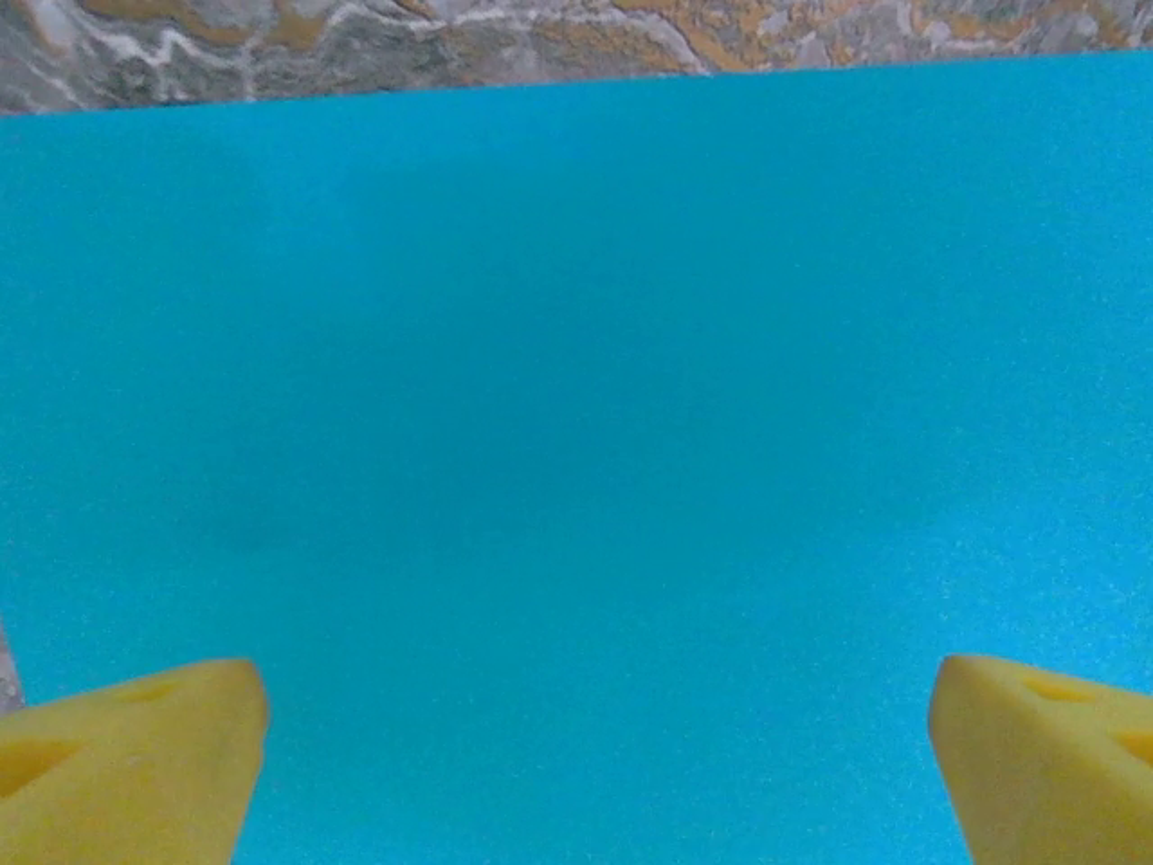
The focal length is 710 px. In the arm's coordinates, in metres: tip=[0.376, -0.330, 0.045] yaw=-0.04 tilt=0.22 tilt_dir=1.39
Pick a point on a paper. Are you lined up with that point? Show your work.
Paper: at (577, 415)
Where the gripper would land: (590, 614)
Gap right in the image ≈ -0.002 m
Gap up in the image ≈ 0.034 m
Image right, in the arm's axes = (cos(yaw), sin(yaw)) = (cos(-0.04), sin(-0.04)) = (0.999, -0.040)
Image up, in the arm's axes = (-sin(yaw), cos(yaw)) = (0.040, 0.999)
Move = gap right * image right + gap up * image up = -0.002 * (0.999, -0.040) + 0.034 * (0.040, 0.999) = (-0.001, 0.034) m
New position = tip + move = (0.376, -0.330) + (-0.001, 0.034) = (0.375, -0.296) m
Distance to move = sqrt((-0.001)^2 + 0.034^2) = 0.034 m
Lined up (within 0.02 m)? 0.034 >= 0.02, so no
